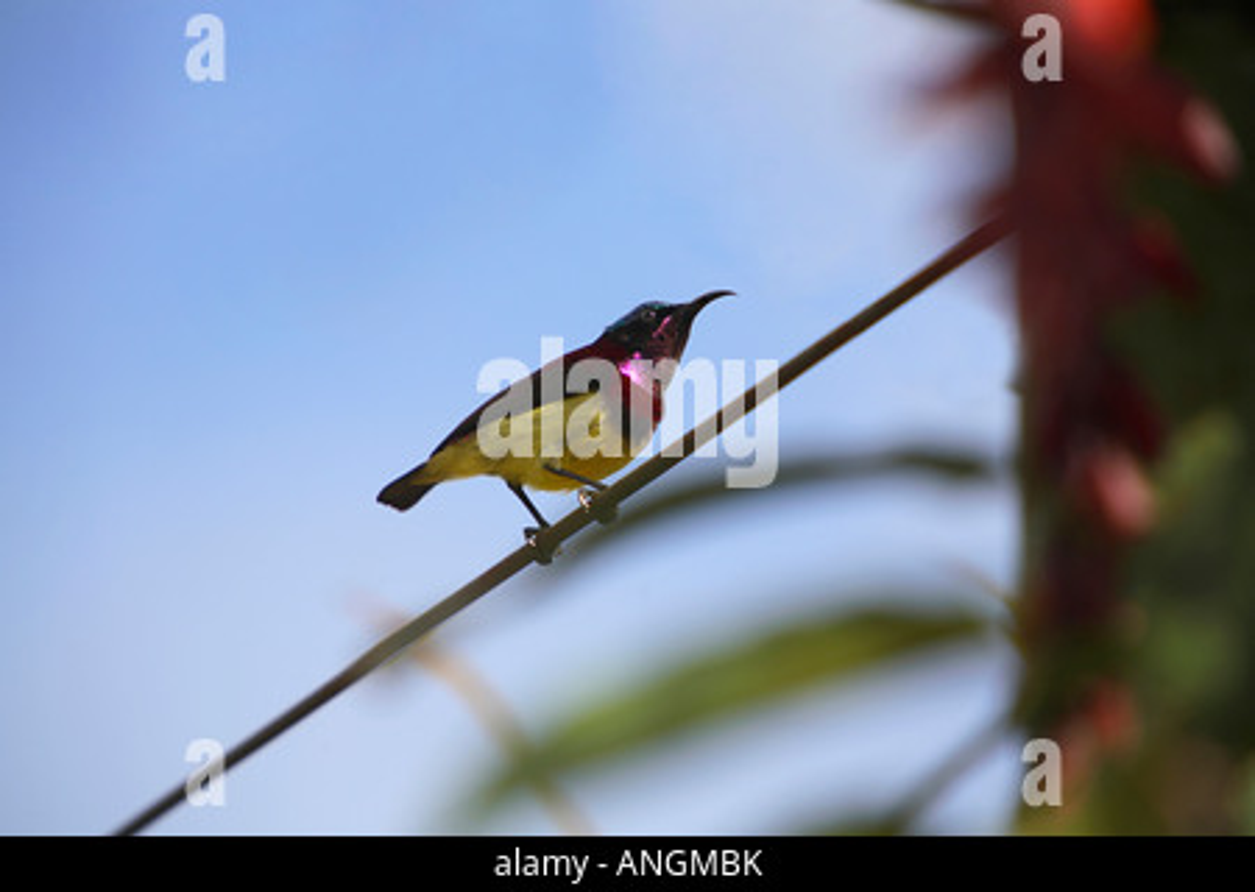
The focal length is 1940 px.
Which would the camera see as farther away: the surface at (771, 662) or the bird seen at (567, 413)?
bird seen at (567, 413)

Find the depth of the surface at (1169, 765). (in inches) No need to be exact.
8

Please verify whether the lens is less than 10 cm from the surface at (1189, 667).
no

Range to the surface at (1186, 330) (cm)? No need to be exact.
21

